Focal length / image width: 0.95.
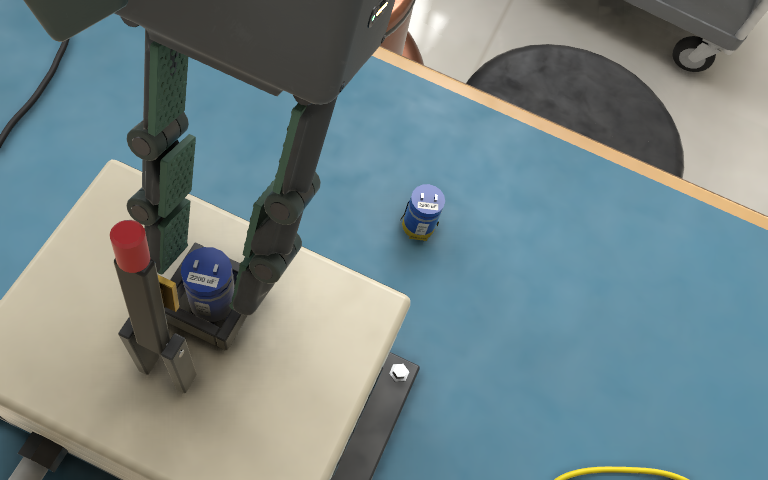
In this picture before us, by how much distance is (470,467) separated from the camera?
49.3cm

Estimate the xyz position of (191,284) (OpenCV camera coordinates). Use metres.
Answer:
(-0.095, 0.022, 0.364)

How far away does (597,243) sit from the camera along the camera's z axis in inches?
23.02

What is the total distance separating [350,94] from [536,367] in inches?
10.60

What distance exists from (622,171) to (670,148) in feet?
1.45

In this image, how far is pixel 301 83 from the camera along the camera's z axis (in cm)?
24.8

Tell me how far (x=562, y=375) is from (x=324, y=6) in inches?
14.85

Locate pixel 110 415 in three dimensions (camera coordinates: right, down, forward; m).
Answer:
(-0.138, 0.089, 0.372)

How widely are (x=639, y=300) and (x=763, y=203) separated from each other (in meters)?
1.32

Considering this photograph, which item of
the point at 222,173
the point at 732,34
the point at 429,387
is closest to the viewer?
the point at 429,387

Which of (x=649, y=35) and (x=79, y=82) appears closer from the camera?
(x=79, y=82)

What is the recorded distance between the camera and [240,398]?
0.38 metres

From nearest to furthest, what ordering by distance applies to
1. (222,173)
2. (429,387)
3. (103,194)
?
(103,194) < (429,387) < (222,173)

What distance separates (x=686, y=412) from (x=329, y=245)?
0.940ft

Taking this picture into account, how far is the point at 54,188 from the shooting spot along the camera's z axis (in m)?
0.54

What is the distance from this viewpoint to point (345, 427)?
0.39 m

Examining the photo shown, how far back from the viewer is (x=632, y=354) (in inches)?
21.48

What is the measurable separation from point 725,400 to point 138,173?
438 millimetres

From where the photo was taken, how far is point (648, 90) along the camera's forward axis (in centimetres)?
105.4

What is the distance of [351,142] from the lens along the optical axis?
23.48 inches

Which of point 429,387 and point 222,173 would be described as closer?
point 429,387

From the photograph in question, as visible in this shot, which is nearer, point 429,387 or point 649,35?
point 429,387

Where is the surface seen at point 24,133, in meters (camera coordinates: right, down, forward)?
(-0.274, -0.081, 0.561)
